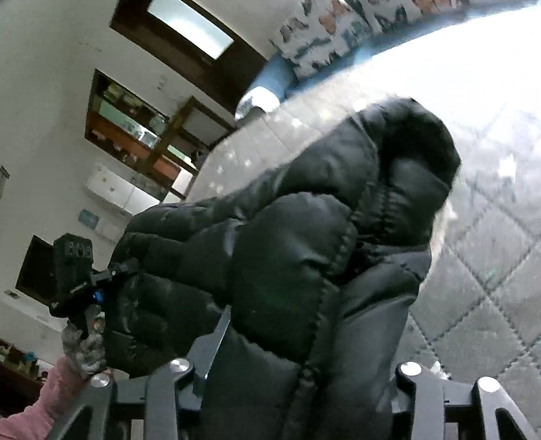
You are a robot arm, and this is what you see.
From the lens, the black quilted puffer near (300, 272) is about 3.7 inches away.
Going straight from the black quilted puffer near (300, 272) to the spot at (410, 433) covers 2.5 inches.
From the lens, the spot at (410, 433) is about 1.8 inches away.
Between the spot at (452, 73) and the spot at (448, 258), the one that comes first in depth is the spot at (448, 258).
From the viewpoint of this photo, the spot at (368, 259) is 4.1 inches away.
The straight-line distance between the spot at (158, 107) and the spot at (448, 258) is 137.0 inches.
